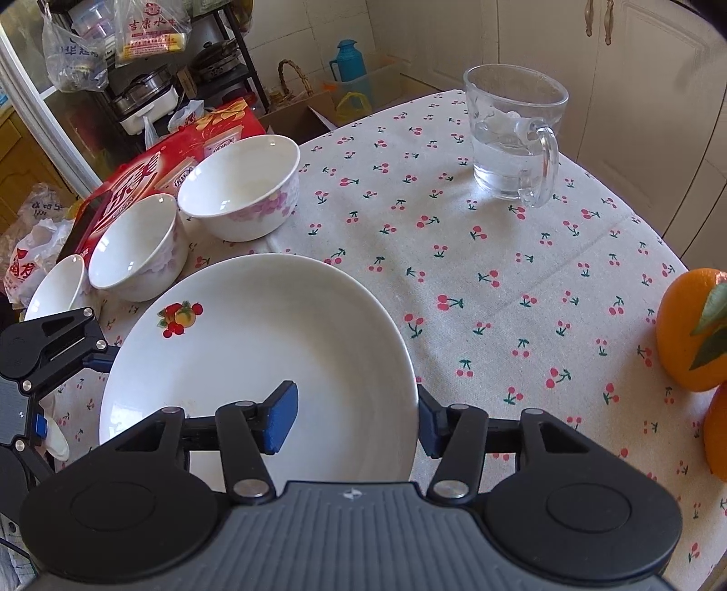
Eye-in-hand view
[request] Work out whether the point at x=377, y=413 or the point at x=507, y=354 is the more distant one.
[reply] The point at x=507, y=354 is farther.
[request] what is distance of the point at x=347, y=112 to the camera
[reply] Roughly 46.5 inches from the viewpoint.
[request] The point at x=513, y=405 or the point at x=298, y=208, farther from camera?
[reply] The point at x=298, y=208 is more distant.
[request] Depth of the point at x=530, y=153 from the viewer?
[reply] It's 8.1 inches away.
